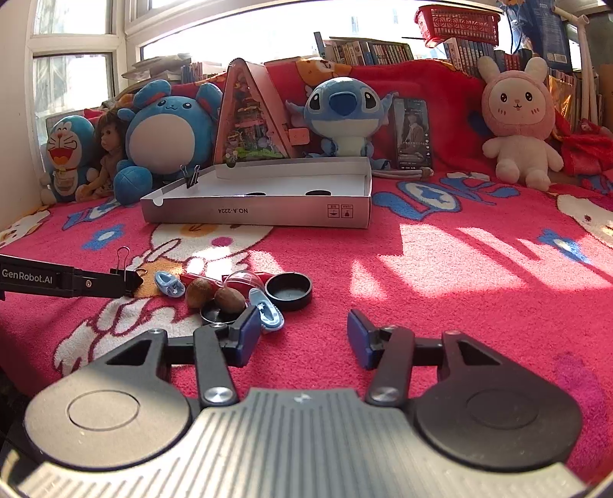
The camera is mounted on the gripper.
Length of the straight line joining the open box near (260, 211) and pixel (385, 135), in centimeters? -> distance from the open box near (260, 211) to pixel (385, 135) is roughly 36.5 centimeters
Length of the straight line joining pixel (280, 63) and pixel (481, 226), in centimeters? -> distance from pixel (280, 63) to pixel (481, 226) is roughly 55.0 centimeters
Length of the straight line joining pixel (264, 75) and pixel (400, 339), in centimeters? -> distance from pixel (264, 75) to pixel (400, 339) is roughly 57.7 centimeters
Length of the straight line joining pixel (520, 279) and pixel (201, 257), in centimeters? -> distance from pixel (520, 279) to pixel (201, 257) is roughly 29.0 centimeters
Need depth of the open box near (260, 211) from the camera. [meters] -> The open box near (260, 211) has a depth from the camera of 0.313 meters.
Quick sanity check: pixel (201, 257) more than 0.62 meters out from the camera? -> no
